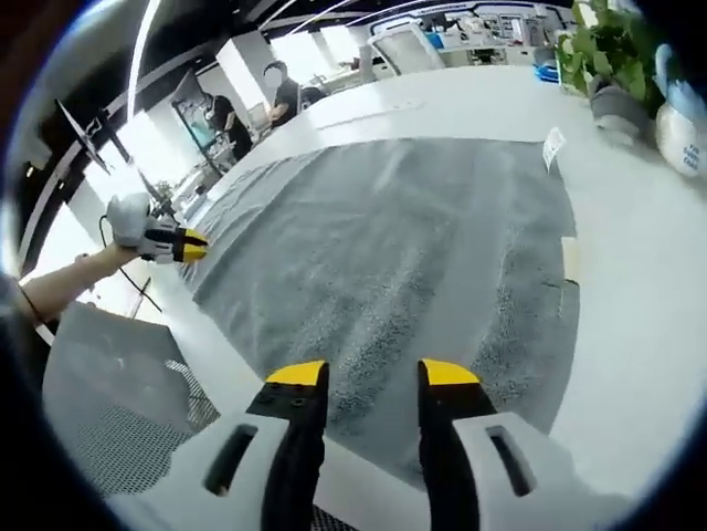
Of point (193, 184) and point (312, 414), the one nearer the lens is point (312, 414).
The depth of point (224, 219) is 40 cm.
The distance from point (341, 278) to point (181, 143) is 469 cm.
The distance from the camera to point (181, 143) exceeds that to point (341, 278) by 264 cm.
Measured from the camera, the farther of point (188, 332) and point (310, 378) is point (188, 332).
